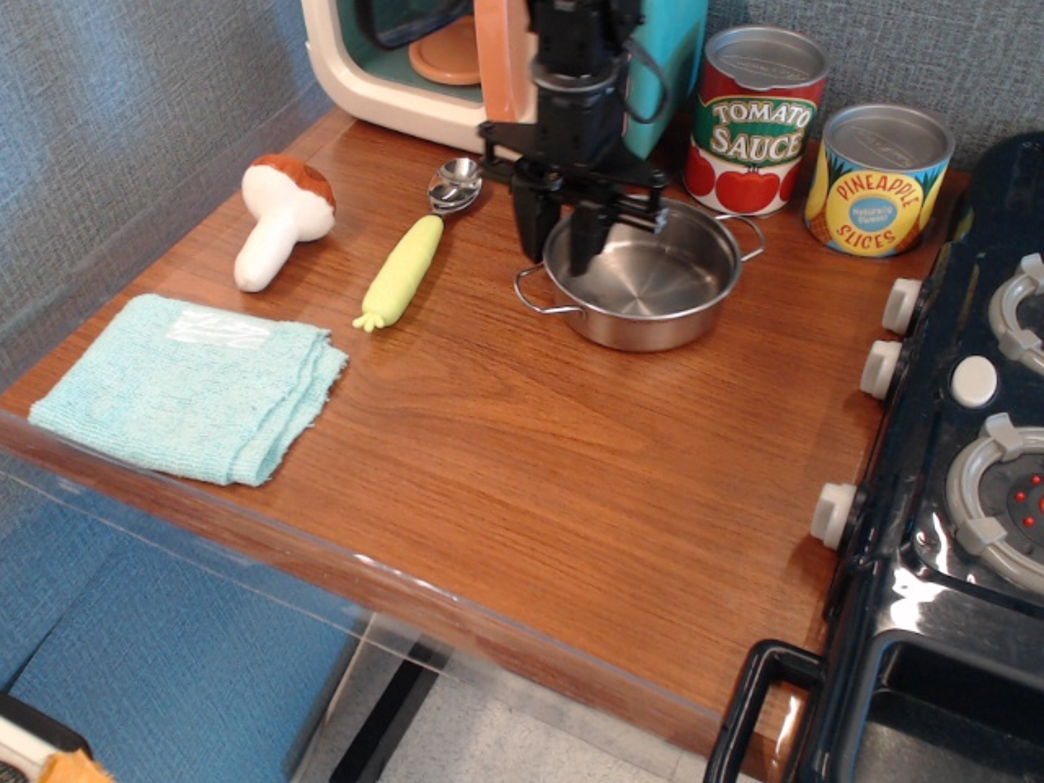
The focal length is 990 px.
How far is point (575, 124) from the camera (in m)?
0.457
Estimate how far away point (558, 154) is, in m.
0.474
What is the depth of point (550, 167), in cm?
47.8
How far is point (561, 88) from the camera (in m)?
0.437
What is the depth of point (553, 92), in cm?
44.0
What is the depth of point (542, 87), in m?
0.442
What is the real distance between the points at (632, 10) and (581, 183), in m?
0.091
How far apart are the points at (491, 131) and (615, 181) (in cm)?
7.1
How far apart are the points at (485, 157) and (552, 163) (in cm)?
5.0
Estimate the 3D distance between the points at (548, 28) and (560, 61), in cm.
1.5
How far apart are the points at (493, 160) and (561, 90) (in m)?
0.080
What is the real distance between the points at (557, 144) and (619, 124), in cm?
3.9
